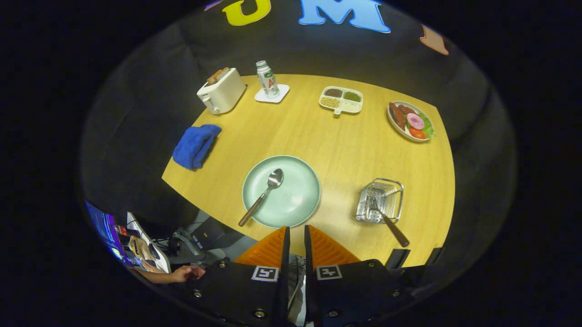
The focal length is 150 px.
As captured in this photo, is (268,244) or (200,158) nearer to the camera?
(268,244)

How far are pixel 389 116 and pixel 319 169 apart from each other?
318mm

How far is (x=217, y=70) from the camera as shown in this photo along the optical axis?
0.679 meters

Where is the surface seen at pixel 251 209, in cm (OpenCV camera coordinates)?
(-10.2, 10.7, 33.0)

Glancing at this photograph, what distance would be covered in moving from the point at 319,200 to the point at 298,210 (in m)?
0.058

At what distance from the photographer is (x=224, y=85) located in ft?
1.457

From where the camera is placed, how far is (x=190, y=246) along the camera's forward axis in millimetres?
848

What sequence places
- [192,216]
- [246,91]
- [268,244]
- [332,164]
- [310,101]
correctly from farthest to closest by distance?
1. [192,216]
2. [246,91]
3. [310,101]
4. [332,164]
5. [268,244]

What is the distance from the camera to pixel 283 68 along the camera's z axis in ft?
1.918

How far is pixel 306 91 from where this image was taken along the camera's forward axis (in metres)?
0.527

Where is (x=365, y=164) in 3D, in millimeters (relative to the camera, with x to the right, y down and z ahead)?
(188, -15, 369)

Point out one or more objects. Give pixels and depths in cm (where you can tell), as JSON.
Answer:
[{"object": "pale green plate", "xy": [298, 200], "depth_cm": 35.7}, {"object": "white toaster", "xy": [222, 91], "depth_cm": 44.2}, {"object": "blue cloth", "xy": [196, 145], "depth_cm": 40.7}, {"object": "spoon", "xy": [263, 195], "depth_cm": 35.5}, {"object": "wire cutlery holder", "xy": [381, 200]}, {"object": "coaster", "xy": [263, 96], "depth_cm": 53.6}]

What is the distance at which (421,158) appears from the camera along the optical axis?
0.342m

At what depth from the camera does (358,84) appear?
20.08 inches

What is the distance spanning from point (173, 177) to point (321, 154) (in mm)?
576

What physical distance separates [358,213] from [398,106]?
0.462 meters

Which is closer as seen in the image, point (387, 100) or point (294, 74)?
point (387, 100)

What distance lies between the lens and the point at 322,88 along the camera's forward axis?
0.521m
